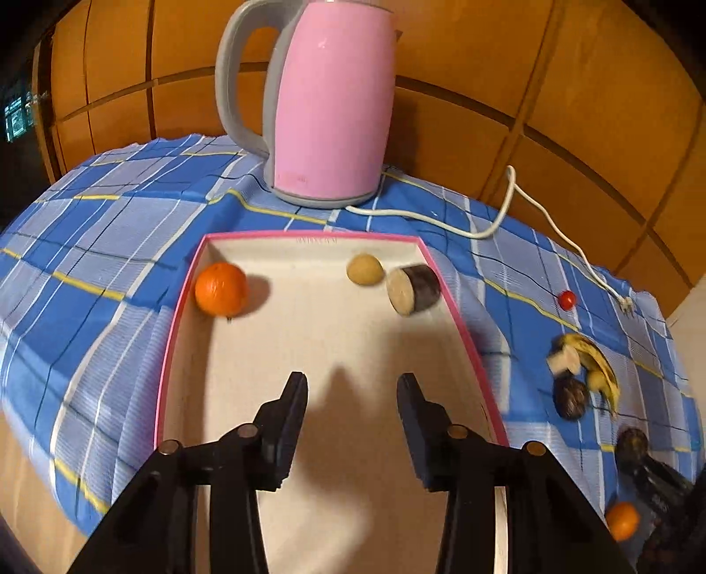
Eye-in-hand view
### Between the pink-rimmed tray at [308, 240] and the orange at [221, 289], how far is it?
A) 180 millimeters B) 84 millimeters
B) 84 millimeters

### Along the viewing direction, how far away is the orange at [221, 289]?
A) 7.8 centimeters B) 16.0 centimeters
B) 16.0 centimeters

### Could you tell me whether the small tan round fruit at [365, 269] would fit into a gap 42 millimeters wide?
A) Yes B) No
A) Yes

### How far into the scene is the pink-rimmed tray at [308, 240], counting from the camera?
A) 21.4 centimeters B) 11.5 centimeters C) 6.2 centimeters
A) 21.4 centimeters

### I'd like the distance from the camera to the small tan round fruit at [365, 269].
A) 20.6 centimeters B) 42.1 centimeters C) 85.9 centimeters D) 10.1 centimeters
A) 20.6 centimeters

